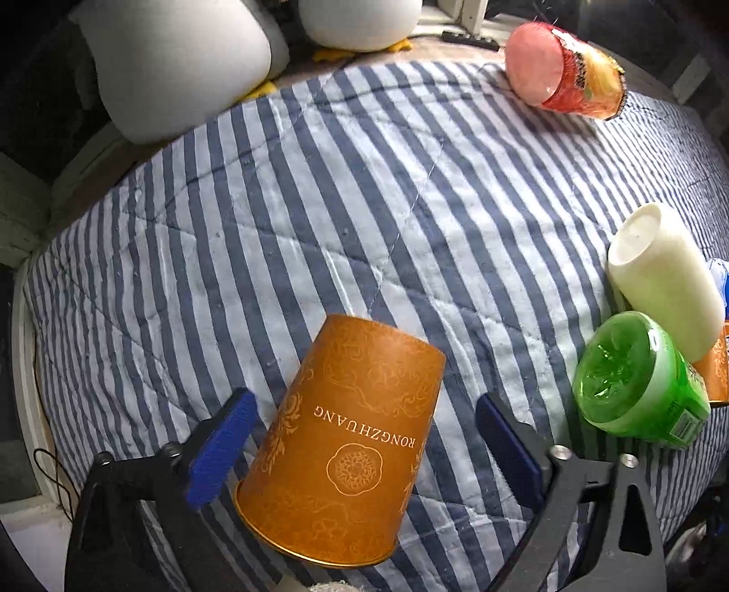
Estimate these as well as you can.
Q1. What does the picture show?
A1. A gripper is reaching around an orange-brown container on a striped quilted cloth, with other containers and white plush-like figures nearby.

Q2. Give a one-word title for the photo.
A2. Containers

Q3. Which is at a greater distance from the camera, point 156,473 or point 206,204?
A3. point 206,204

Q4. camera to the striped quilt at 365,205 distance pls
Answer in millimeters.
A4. 137

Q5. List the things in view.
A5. Gripper, striped cloth, orange-brown container, green container, white bottle, red container, white figures

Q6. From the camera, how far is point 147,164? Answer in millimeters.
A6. 145

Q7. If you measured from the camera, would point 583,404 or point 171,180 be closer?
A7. point 583,404

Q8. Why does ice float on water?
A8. Ice floats because it is less dense than liquid water.

